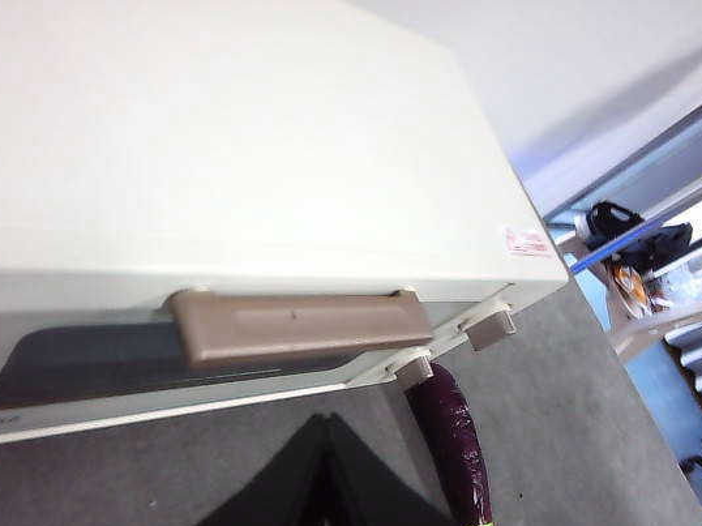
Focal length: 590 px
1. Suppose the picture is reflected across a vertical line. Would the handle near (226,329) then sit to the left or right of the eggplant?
Right.
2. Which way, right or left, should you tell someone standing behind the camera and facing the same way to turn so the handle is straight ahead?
Left.
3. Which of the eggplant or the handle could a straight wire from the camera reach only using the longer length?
The eggplant.
